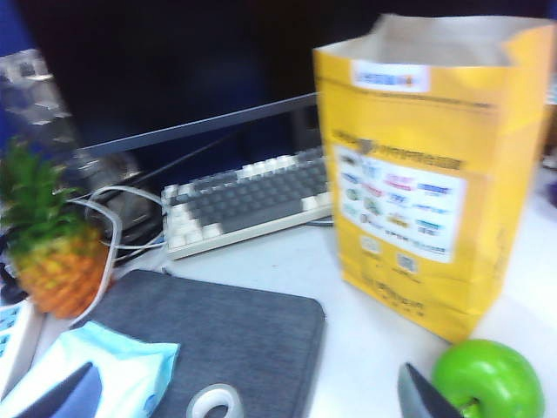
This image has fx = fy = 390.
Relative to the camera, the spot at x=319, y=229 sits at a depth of 566 mm.
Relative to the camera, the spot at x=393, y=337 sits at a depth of 415 mm.
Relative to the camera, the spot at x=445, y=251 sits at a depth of 335 mm.
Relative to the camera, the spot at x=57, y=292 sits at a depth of 454 mm.
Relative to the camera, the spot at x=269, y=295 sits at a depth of 451 mm.
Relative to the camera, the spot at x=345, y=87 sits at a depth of 304 mm.
